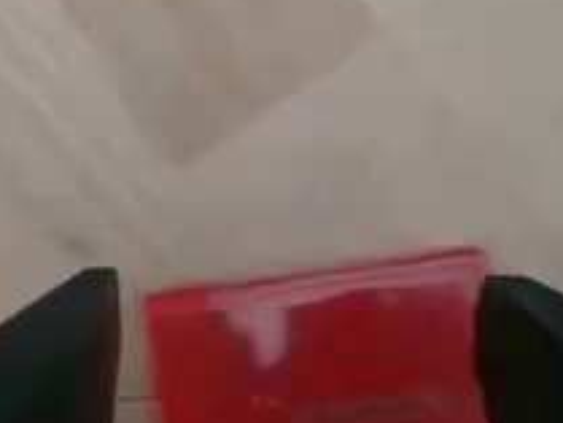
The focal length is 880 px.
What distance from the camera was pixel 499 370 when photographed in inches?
3.97

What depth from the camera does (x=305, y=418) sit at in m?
0.146

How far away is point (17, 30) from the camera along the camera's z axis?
158 millimetres

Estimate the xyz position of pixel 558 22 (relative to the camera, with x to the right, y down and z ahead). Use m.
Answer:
(0.055, -0.038, 0.178)

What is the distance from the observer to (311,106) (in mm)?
168

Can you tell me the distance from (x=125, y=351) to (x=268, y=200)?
0.038 metres

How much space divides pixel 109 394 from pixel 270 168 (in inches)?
2.95

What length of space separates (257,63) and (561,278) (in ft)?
0.237

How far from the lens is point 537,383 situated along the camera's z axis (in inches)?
3.59

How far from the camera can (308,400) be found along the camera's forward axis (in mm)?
146

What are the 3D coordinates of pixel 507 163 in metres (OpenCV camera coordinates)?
(0.044, -0.010, 0.174)

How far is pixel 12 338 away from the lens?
8.2 centimetres

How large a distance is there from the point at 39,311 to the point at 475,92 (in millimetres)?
111

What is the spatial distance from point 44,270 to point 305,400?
0.052 m

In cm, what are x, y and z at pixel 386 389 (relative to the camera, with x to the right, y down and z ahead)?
(1.7, 2.9, 14.8)

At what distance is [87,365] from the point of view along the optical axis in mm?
87

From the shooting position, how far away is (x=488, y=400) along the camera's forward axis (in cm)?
10.4
